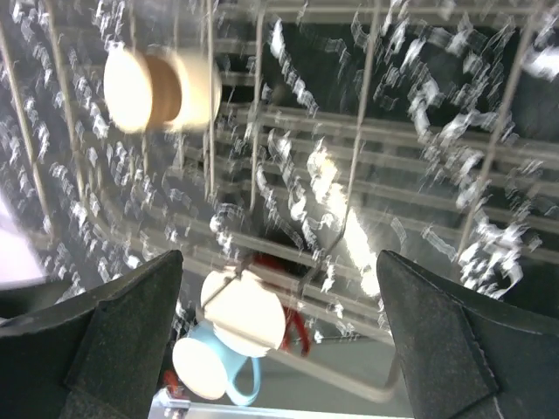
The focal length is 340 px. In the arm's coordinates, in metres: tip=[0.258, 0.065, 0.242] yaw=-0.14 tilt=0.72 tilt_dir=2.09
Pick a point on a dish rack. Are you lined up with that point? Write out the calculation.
Dish rack: at (307, 297)
Going straight down, the gripper lands at: (389, 167)
Error right in the picture ~ -0.087 m
Error up in the picture ~ -0.177 m
Picture right, in the arm's axes = (cos(yaw), sin(yaw)) = (cos(-0.14), sin(-0.14)) = (0.990, -0.140)
Picture up, in the arm's axes = (-sin(yaw), cos(yaw)) = (0.140, 0.990)
Move = error right * picture right + error up * picture up = -0.087 * (0.990, -0.140) + (-0.177) * (0.140, 0.990) = (-0.111, -0.163) m
New position = tip + move = (0.258, 0.065) + (-0.111, -0.163) = (0.147, -0.098) m
Distance to move = sqrt((-0.111)**2 + (-0.163)**2) = 0.197 m
Lined up (within 0.02 m)? 0.197 >= 0.02, so no
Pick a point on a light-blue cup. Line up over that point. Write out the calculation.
Light-blue cup: at (208, 367)
Going straight down, the gripper lands at: (389, 167)
Error right in the picture ~ -0.175 m
Error up in the picture ~ -0.246 m
Picture right, in the arm's axes = (cos(yaw), sin(yaw)) = (cos(-0.14), sin(-0.14)) = (0.990, -0.140)
Picture up, in the arm's axes = (-sin(yaw), cos(yaw)) = (0.140, 0.990)
Move = error right * picture right + error up * picture up = -0.175 * (0.990, -0.140) + (-0.246) * (0.140, 0.990) = (-0.208, -0.219) m
New position = tip + move = (0.258, 0.065) + (-0.208, -0.219) = (0.050, -0.154) m
Distance to move = sqrt((-0.208)**2 + (-0.219)**2) = 0.302 m
Lined up to begin with (within 0.02 m)? 0.302 >= 0.02, so no
